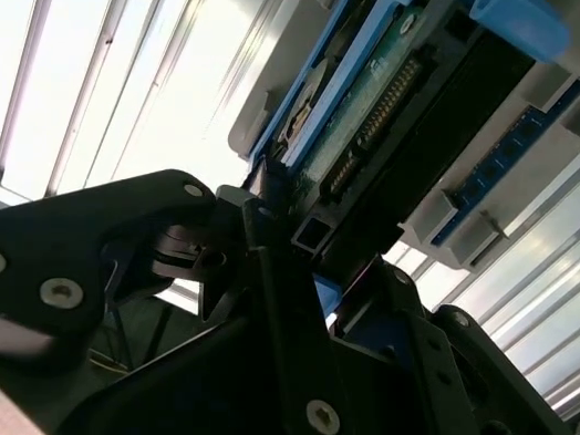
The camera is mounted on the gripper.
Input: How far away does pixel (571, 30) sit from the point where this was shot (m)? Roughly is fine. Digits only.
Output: 0.13
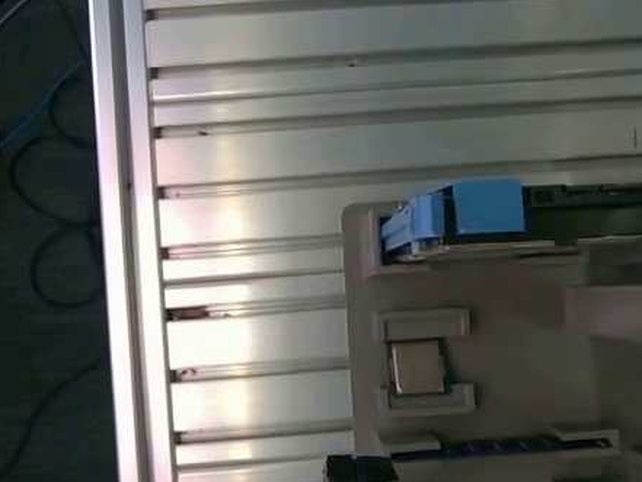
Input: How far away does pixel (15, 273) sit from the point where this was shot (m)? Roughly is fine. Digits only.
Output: 1.20
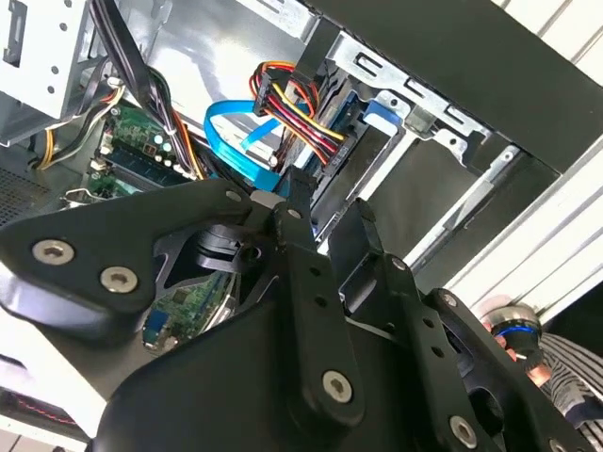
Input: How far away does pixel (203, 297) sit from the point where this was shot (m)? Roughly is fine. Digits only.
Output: 0.44
